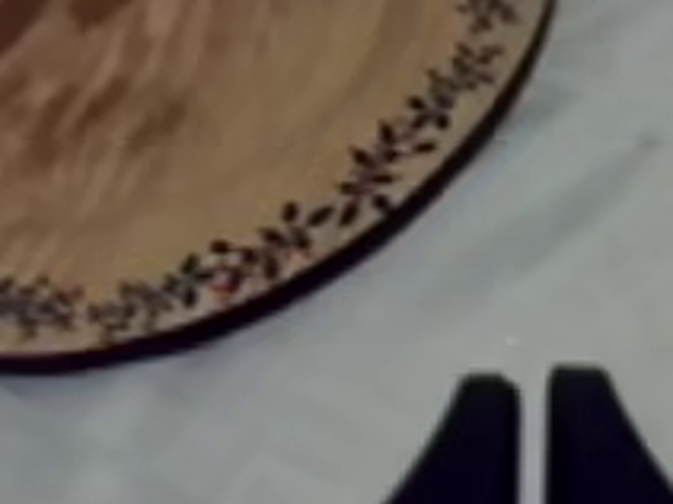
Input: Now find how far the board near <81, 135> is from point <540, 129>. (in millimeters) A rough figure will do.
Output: 151 millimetres
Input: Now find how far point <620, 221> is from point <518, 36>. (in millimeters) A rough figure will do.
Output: 71 millimetres
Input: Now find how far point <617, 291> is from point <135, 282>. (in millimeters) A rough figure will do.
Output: 135 millimetres
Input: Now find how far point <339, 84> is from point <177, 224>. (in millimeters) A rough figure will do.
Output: 69 millimetres
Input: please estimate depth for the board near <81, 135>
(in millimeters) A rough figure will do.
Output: 404 millimetres
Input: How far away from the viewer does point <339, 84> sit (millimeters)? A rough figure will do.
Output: 386 millimetres
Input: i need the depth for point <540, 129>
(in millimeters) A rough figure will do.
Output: 361 millimetres
